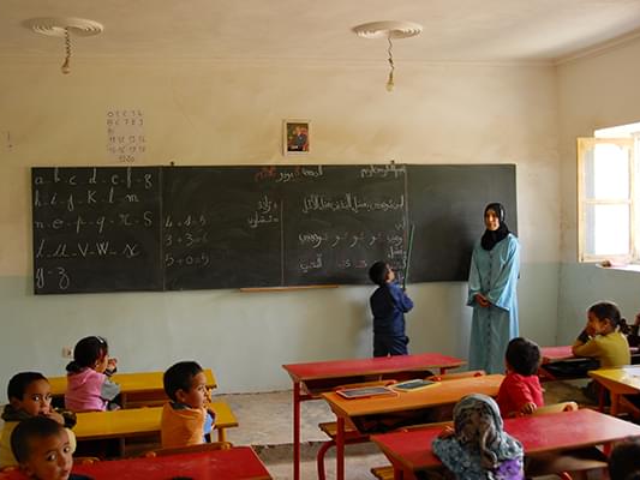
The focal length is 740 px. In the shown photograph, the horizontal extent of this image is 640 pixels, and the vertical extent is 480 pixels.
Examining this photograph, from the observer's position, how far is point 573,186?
6.23m

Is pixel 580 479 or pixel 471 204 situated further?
pixel 471 204

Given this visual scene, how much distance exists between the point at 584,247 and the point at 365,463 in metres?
2.68

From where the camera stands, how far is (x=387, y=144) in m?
6.10

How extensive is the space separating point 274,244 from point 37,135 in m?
1.99

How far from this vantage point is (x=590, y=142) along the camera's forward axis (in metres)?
5.64

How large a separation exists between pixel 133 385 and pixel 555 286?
13.0 feet

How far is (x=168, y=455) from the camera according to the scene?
98.5 inches

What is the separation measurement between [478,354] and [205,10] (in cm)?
338

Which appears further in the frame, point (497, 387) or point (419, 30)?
point (419, 30)

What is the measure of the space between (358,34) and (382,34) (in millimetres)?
166

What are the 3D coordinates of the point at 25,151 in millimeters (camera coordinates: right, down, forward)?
(-2236, -671, 5603)

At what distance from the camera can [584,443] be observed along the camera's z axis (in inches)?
102

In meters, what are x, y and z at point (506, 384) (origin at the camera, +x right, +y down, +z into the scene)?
(0.81, 0.63, 3.20)

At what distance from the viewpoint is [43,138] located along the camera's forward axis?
18.4 ft

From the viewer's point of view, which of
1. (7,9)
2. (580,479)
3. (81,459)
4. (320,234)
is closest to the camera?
(81,459)

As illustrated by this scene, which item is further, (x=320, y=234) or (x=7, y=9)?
(x=320, y=234)

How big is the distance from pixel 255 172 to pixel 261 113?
1.57 feet

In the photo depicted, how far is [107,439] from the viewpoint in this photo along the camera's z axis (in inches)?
124

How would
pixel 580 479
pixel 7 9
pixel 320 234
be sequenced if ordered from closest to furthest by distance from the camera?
pixel 580 479
pixel 7 9
pixel 320 234

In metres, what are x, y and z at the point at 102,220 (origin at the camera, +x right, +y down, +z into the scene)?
(-1.67, -0.15, 5.67)

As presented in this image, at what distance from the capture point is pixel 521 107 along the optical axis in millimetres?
6324

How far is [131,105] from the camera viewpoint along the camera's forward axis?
5726mm
